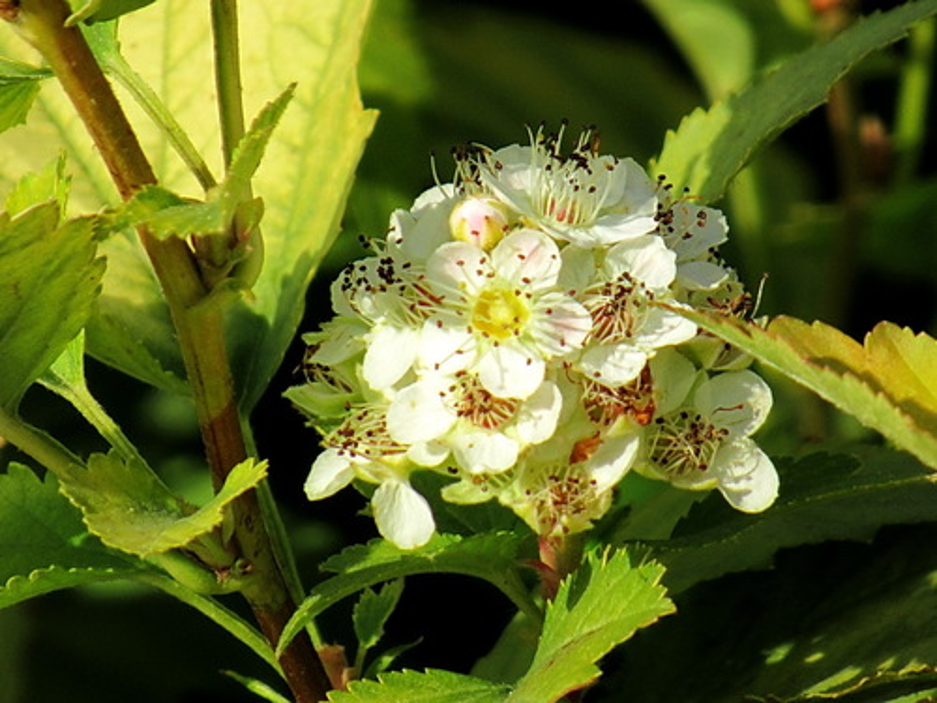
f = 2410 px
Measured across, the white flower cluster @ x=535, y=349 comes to 3.6 centimeters.
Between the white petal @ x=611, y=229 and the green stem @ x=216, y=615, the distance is 4.4 centimeters.
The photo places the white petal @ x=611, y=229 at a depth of 18.4 centimeters.
